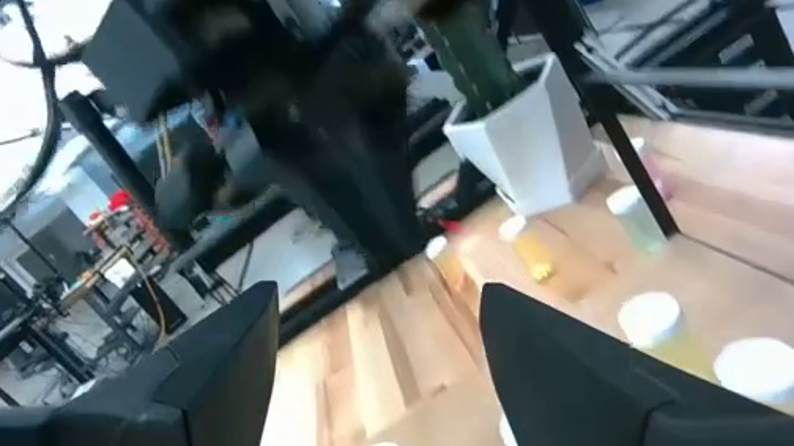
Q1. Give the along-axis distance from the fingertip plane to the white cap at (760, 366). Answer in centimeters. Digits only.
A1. 6.0

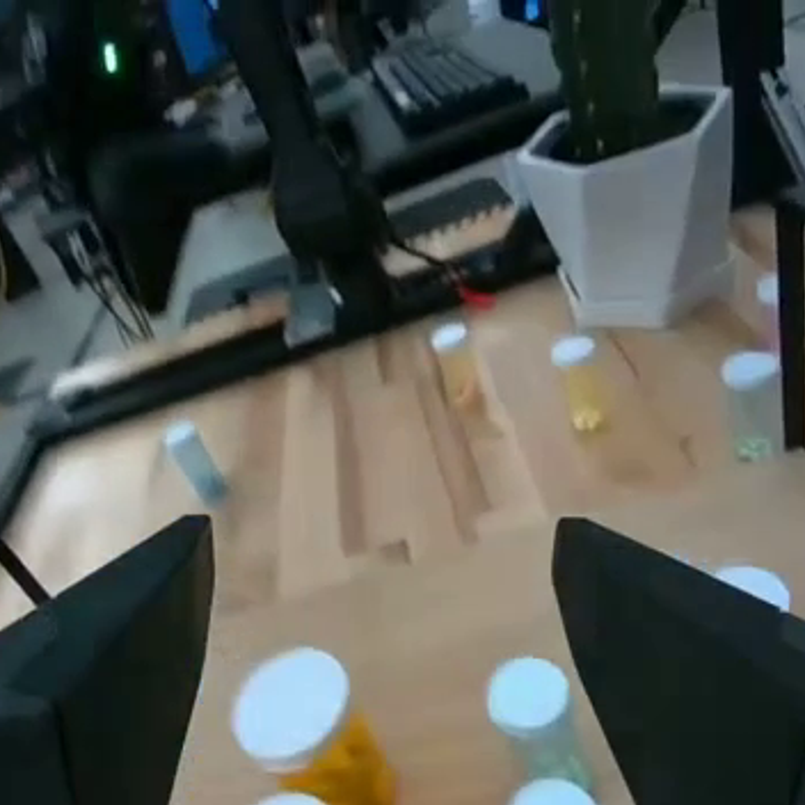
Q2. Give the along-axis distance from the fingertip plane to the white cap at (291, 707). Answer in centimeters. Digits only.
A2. 11.6

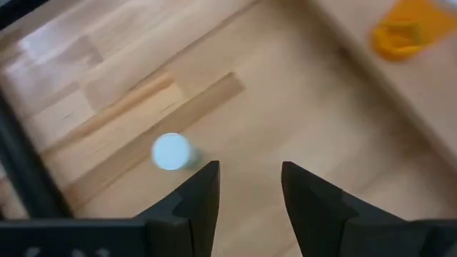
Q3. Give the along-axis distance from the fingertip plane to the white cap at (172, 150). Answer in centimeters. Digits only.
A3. 5.2

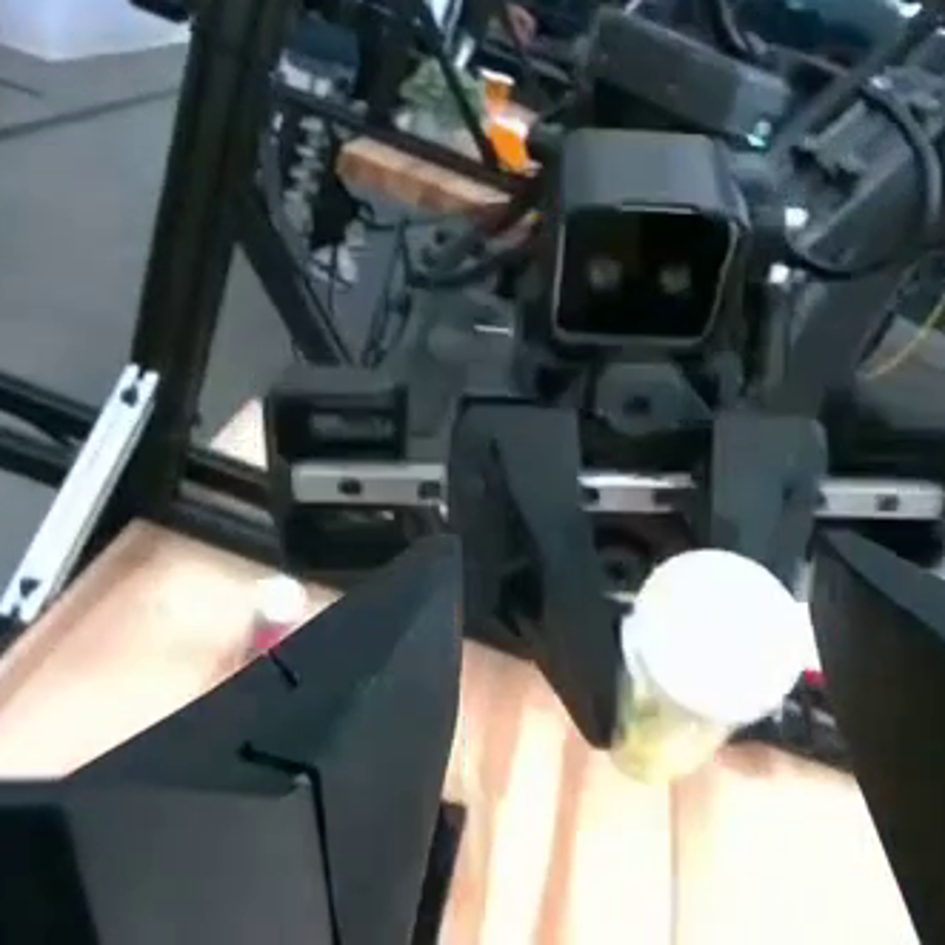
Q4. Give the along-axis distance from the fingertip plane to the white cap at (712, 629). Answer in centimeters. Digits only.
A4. 3.0

